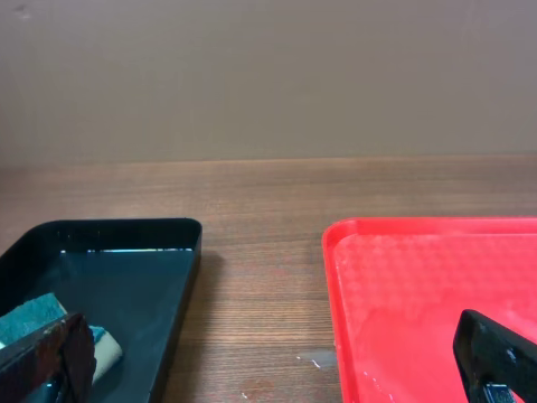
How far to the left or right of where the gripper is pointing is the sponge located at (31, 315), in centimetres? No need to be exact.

Left by 19cm

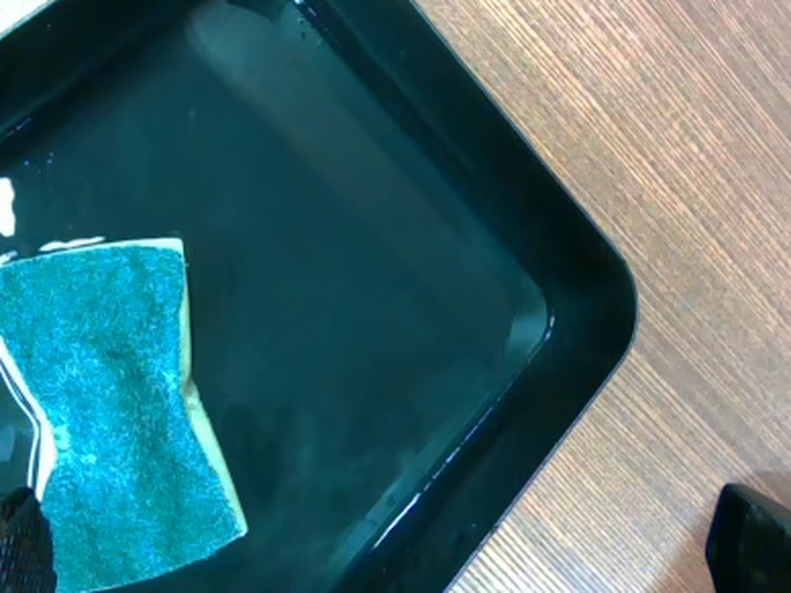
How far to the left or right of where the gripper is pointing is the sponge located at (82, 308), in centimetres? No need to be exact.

Left by 8cm

